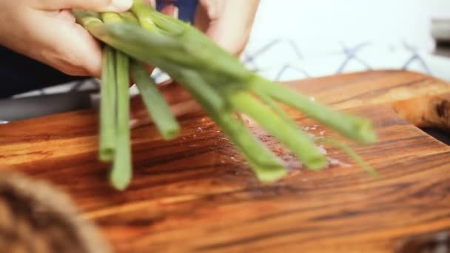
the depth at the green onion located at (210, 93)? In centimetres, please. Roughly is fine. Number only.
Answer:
56
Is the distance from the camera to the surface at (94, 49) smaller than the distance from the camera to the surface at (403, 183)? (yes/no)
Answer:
no
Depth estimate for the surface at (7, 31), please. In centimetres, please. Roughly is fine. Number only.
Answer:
72
